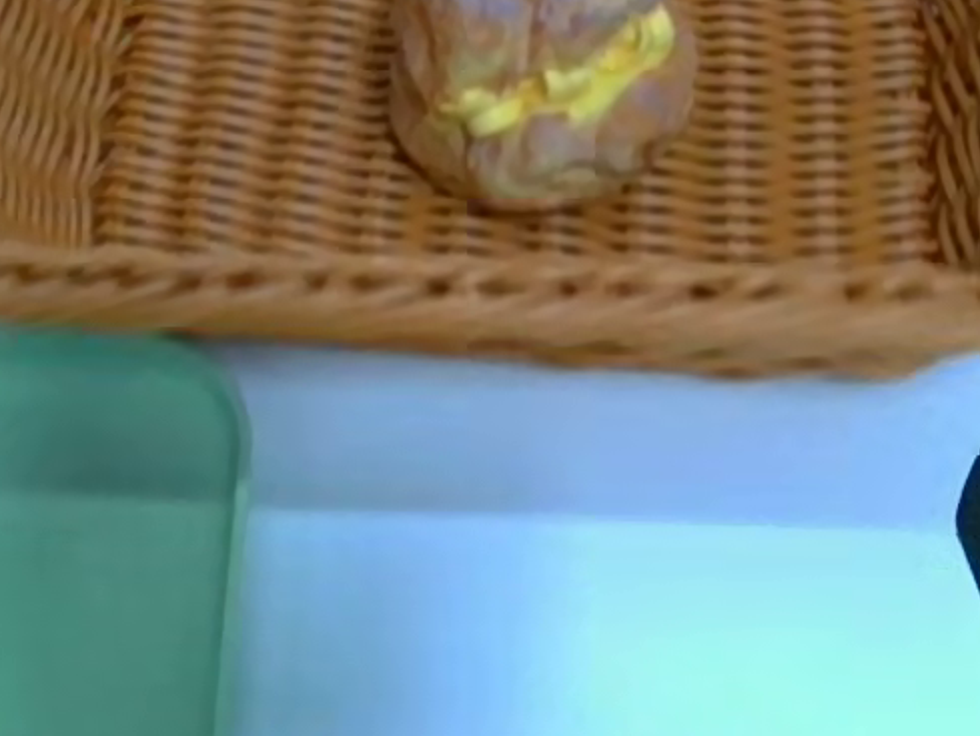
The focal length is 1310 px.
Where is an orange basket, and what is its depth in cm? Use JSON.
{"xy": [21, 75], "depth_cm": 32.9}
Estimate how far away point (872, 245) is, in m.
0.333
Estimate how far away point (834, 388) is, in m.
0.337
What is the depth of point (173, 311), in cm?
26.0
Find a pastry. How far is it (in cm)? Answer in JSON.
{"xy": [540, 41], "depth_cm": 29.8}
